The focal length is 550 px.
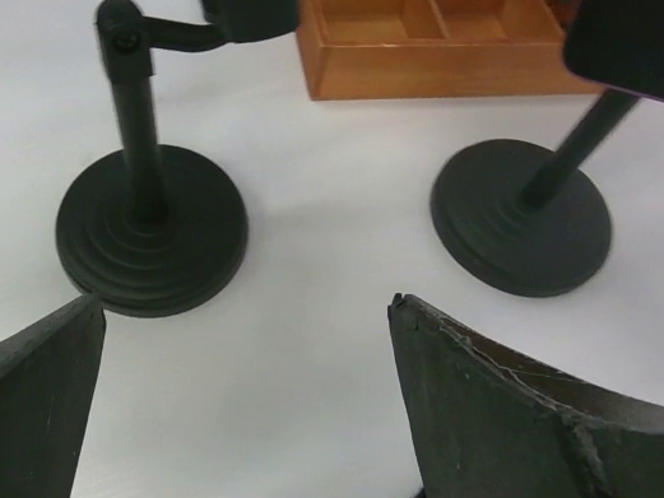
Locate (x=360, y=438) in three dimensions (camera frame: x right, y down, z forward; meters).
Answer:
(0.013, 0.096, 0.283)

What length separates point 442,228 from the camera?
1.155 ft

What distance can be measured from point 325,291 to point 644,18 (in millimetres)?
191

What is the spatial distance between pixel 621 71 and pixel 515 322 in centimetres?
16.0

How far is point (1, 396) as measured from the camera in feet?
0.27

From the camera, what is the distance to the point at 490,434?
0.09 metres

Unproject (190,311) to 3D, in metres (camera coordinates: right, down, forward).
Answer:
(-0.079, 0.035, 0.298)

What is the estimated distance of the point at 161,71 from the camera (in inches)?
15.08

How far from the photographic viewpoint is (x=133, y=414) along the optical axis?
0.871 feet

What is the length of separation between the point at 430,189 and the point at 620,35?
0.17 meters

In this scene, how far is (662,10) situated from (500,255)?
6.35 inches

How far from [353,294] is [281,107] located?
14.9 centimetres

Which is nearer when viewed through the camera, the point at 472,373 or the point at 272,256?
the point at 472,373

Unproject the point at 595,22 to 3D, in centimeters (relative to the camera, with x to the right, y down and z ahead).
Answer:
(9.6, -8.4, 21.7)

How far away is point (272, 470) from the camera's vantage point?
0.876ft

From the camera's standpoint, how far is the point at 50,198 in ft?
1.04

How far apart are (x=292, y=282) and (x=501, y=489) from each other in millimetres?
237

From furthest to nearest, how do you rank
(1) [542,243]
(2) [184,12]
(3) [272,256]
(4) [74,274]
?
(2) [184,12]
(1) [542,243]
(3) [272,256]
(4) [74,274]

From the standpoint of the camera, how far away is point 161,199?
0.29m

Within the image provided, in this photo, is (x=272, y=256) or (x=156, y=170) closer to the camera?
(x=156, y=170)

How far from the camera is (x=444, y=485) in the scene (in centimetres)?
11.4

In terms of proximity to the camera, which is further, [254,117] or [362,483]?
[254,117]

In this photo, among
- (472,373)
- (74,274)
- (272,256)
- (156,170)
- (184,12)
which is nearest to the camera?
(472,373)
